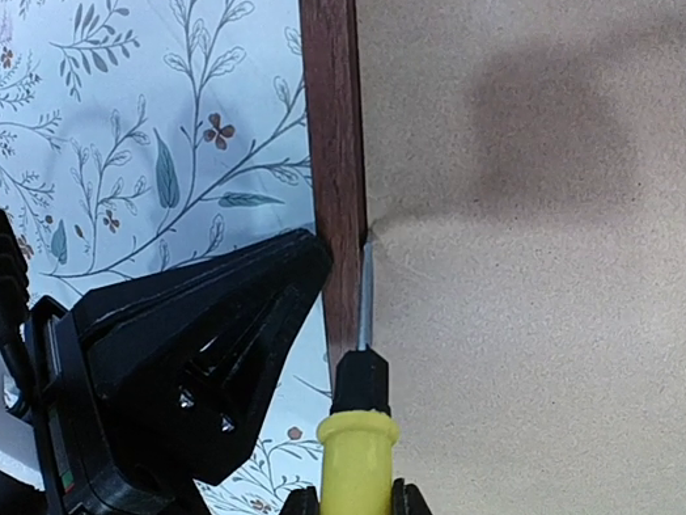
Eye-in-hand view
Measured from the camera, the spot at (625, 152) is 4 inches away.
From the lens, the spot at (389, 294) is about 6 inches away.
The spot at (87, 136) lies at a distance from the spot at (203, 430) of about 6 inches.
